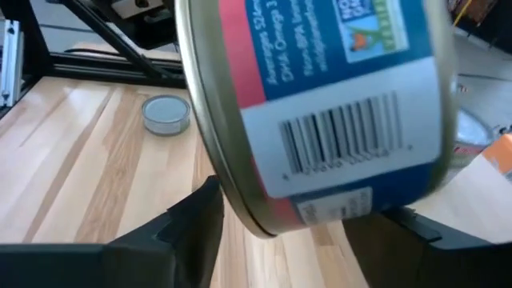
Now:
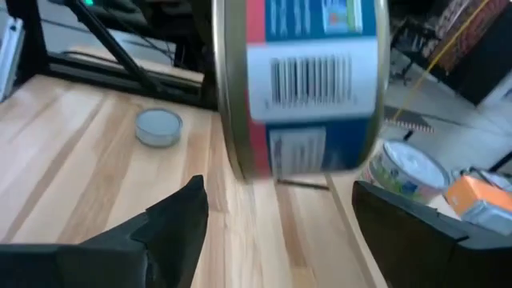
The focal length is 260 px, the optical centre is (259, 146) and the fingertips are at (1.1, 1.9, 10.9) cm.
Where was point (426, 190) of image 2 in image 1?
[466, 150]
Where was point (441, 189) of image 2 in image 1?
[481, 147]
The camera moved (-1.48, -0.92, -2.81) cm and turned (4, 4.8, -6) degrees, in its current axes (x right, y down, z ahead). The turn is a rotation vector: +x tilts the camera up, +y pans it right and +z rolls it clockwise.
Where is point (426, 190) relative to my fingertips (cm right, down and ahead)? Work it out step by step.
Same point in image 1: (466, 150)
Lens distortion: small
With the camera's turn undone = (466, 150) rotated by (-4, -4.8, 6) degrees = (431, 187)
Disparity in x = 431 - 426 = 5 px, too small to triangulate
Depth ≈ 28.6 cm
Right of the camera ≈ 18.6 cm
Down from the camera ≈ 4.9 cm
From the fingertips = (right, down, depth) - fingertips = (18.6, 4.9, 28.6) - (1.1, 1.9, 10.9) = (17.5, 3.0, 17.7) cm
If I closed now, would that point be between the fingertips? no
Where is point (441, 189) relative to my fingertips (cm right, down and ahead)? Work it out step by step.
Same point in image 1: (481, 147)
Lens distortion: small
With the camera's turn undone = (481, 147) rotated by (-4, -4.8, 6) degrees = (445, 185)
Disparity in x = 445 - 441 = 4 px, too small to triangulate
Depth ≈ 28.7 cm
Right of the camera ≈ 20.3 cm
Down from the camera ≈ 4.8 cm
From the fingertips = (right, down, depth) - fingertips = (20.3, 4.8, 28.7) - (1.1, 1.9, 10.9) = (19.2, 2.9, 17.8) cm
If I closed now, would that point be between the fingertips? no
